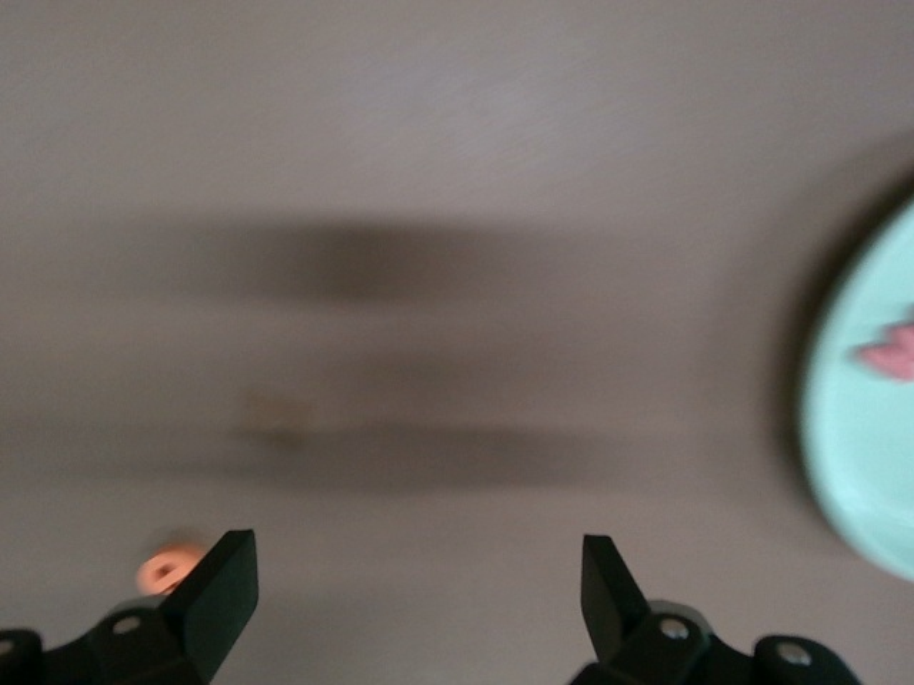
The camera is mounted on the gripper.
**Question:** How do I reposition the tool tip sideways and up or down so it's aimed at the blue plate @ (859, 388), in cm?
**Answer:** right: 17.8 centimetres, then up: 3.4 centimetres

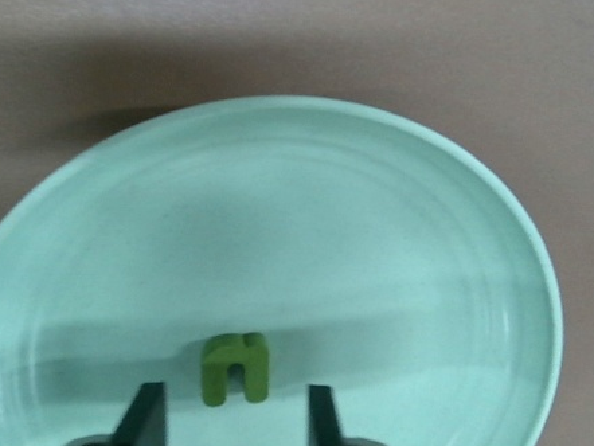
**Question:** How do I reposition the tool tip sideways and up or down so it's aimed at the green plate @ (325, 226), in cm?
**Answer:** right: 2.8 centimetres, then up: 5.9 centimetres

